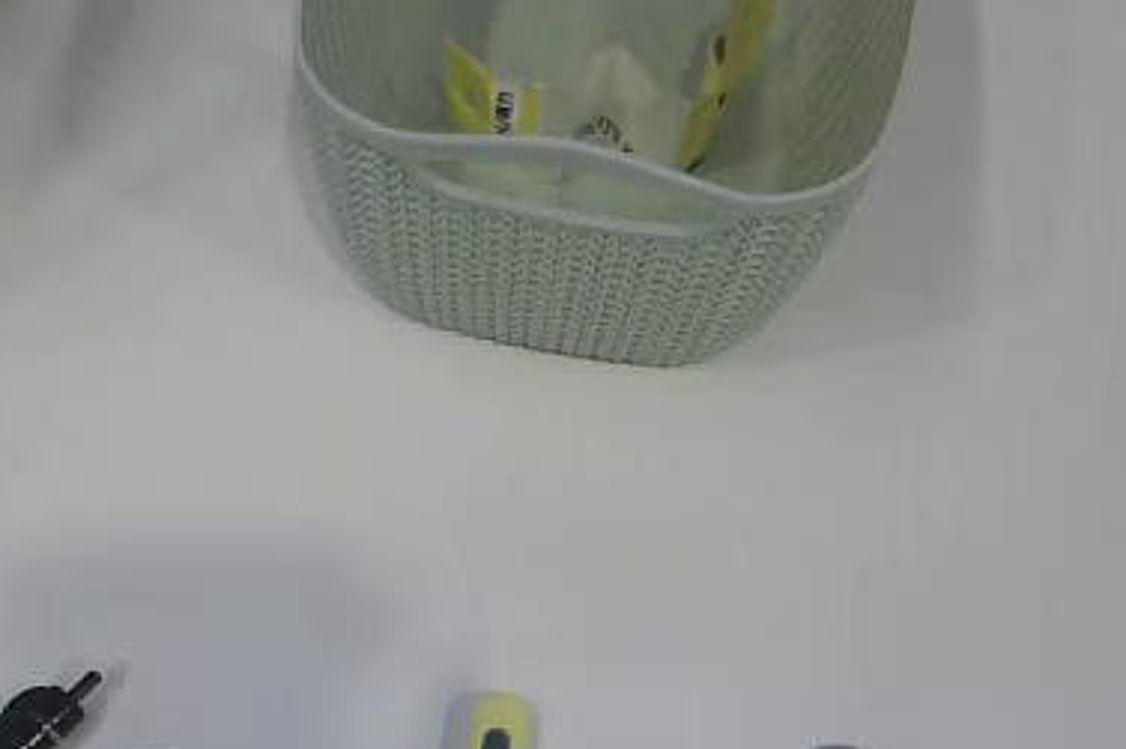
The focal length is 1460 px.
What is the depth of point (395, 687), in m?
0.37
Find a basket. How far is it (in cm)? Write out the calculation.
Location: (554, 246)
Endpoints: (303, 96), (891, 96)
Apparent span = 891 − 303 = 588 px
Physical span ≈ 15.0 cm
Distance = focal length × physical span / apparent span = 1460 × 15.0 / 588 = 37.2 cm
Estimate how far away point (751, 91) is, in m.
0.47
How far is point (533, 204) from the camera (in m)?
0.35
